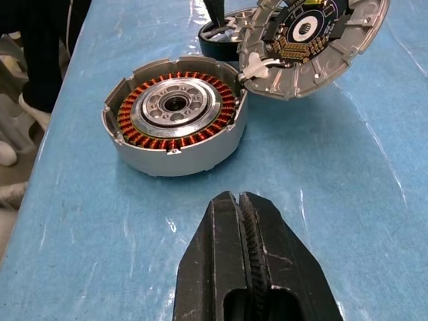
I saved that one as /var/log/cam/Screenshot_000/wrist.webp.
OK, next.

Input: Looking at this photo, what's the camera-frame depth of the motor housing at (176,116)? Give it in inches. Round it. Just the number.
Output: 8
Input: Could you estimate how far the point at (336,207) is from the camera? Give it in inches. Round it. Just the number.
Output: 7
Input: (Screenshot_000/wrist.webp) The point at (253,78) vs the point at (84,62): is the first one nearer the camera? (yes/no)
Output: yes
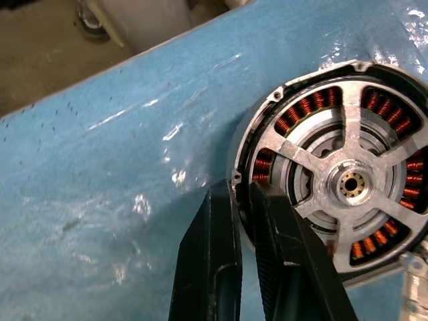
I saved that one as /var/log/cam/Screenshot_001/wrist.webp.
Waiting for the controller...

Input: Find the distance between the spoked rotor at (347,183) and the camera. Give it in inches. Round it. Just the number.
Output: 4
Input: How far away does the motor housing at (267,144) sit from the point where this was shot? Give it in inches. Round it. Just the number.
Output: 4
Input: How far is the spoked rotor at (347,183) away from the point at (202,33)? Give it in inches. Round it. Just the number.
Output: 4
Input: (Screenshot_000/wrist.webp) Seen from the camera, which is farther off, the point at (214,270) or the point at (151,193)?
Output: point at (151,193)
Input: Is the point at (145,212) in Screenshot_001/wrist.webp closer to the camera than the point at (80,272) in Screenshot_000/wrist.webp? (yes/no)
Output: yes
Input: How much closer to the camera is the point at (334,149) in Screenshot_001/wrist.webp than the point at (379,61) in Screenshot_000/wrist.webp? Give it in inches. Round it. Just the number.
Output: 6
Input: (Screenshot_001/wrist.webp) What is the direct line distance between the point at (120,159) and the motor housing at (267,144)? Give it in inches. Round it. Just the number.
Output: 3
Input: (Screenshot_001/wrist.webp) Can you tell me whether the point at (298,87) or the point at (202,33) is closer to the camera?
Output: point at (298,87)
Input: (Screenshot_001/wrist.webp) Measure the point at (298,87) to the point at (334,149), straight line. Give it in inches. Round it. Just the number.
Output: 1
